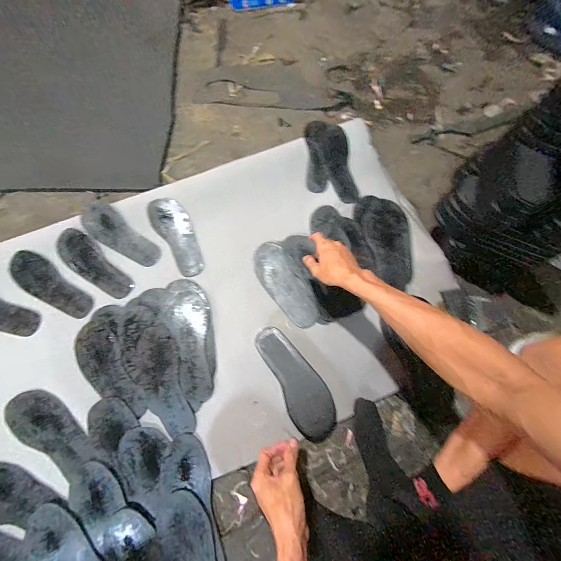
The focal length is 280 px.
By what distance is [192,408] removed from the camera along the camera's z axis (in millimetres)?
598

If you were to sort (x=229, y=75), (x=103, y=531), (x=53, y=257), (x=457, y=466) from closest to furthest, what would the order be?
(x=457, y=466)
(x=103, y=531)
(x=53, y=257)
(x=229, y=75)

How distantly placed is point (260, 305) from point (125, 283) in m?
0.344

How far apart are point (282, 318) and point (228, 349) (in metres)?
0.143

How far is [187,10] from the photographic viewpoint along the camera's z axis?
0.955 meters

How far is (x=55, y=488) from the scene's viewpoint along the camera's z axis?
0.562 meters

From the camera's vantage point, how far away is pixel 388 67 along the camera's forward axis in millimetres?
889

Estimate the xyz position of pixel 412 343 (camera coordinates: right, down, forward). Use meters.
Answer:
(0.194, 0.092, 0.404)

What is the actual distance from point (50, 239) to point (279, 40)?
948mm

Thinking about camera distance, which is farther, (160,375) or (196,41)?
(196,41)

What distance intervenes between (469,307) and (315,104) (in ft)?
2.413

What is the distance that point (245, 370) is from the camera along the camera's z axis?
0.613 m

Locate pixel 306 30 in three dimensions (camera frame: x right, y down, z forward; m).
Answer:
(0.092, -0.867, 0.956)

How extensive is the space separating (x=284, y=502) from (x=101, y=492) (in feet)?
1.354

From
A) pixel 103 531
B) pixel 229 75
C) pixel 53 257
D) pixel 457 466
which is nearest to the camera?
pixel 457 466

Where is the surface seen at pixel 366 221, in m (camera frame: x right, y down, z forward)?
(0.230, -0.159, 0.741)

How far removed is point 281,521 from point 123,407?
1.345ft

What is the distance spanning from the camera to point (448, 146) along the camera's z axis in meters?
0.820

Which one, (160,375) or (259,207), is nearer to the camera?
(160,375)

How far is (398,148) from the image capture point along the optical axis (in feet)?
2.889

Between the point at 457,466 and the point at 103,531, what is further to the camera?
the point at 103,531

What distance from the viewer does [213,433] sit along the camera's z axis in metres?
0.590

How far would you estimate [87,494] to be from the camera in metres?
0.556
